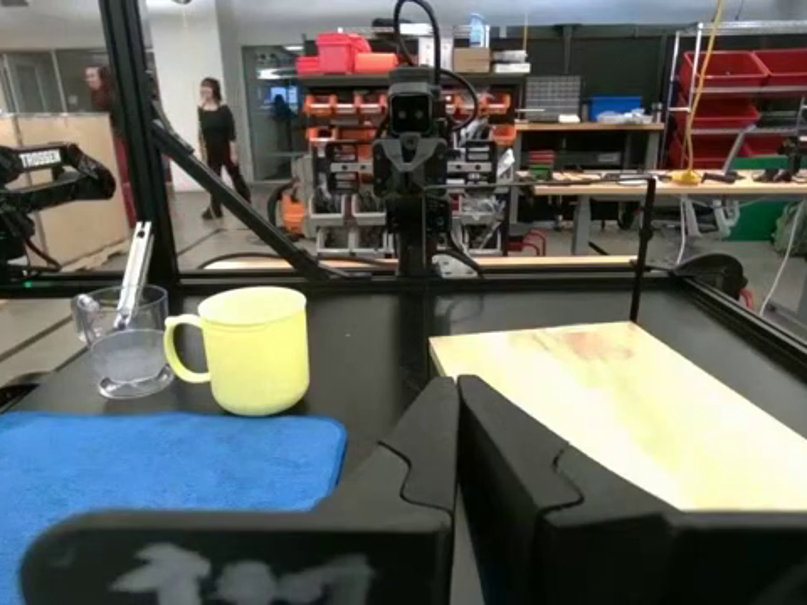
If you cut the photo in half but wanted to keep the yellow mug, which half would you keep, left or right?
left
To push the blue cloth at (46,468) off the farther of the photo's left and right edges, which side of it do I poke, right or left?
left
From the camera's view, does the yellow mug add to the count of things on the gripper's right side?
no
